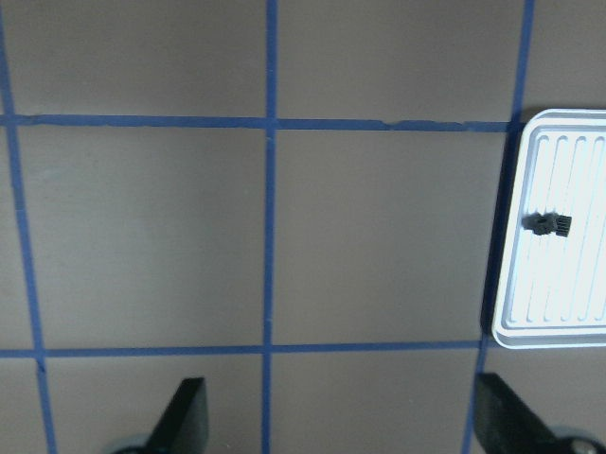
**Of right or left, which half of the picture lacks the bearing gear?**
Left.

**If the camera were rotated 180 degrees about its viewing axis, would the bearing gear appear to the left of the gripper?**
Yes.

